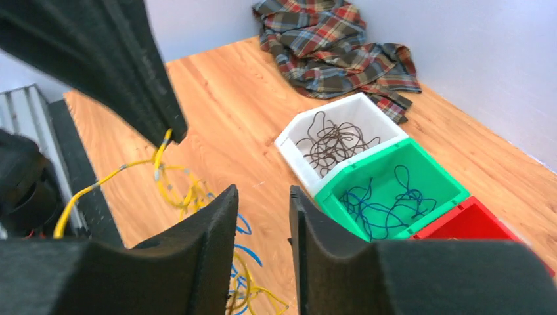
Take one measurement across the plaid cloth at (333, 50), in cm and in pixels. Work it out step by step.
True span ~ 39.5 cm
Edges: (262, 29), (415, 75)
Span in the image = sqrt((415 - 262)**2 + (75 - 29)**2) = 160 px
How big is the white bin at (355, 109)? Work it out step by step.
True span ~ 18.7 cm
Edges: (289, 165), (379, 109)
Span in the image = sqrt((379 - 289)**2 + (165 - 109)**2) = 106 px
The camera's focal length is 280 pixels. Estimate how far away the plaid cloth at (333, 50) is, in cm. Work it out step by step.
Distance = focal length * true span / span in the image = 280 * 39.5 / 160 = 69.1 cm
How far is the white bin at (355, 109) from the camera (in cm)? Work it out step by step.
Distance = focal length * true span / span in the image = 280 * 18.7 / 106 = 49.4 cm
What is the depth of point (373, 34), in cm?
73.6
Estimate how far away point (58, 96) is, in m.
0.59
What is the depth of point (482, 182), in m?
0.51
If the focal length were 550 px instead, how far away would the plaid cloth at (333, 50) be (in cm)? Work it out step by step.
Distance = focal length * true span / span in the image = 550 * 39.5 / 160 = 135.8 cm
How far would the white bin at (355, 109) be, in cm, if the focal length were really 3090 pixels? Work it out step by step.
Distance = focal length * true span / span in the image = 3090 * 18.7 / 106 = 545.1 cm
